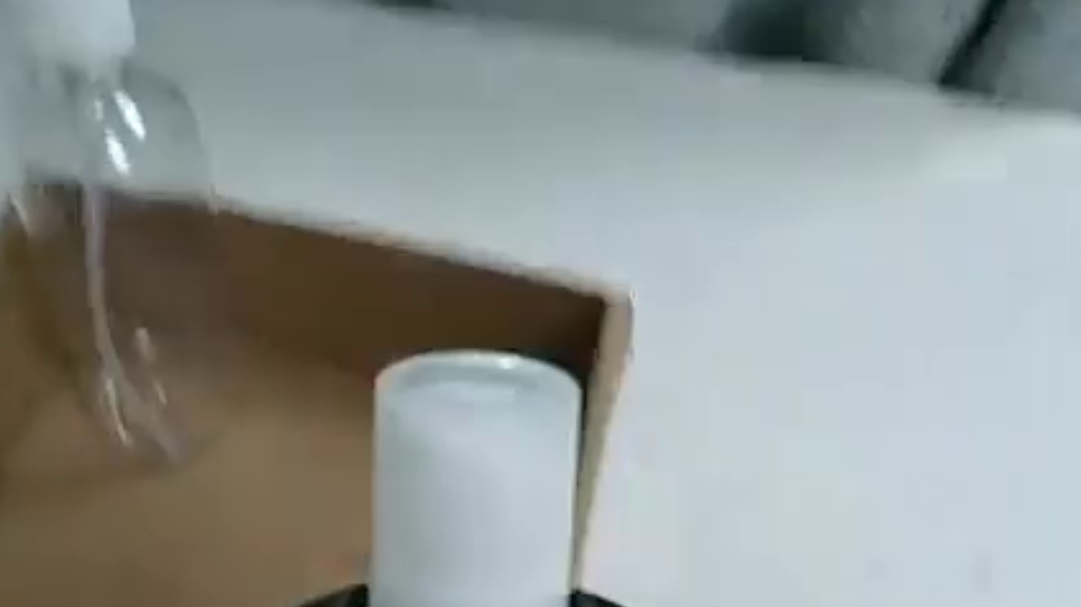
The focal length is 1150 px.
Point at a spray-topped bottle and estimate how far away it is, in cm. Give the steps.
Location: (106, 131)
Edges: (24, 164), (200, 151)
Apparent span = sqrt((200 - 24)**2 + (164 - 151)**2) = 176 px
True span ~ 3.8 cm
Distance from the camera = focal length * true span / apparent span = 1150 * 3.8 / 176 = 24.8 cm
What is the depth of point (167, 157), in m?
0.259
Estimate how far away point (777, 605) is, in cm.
31.2
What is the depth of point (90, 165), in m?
0.248
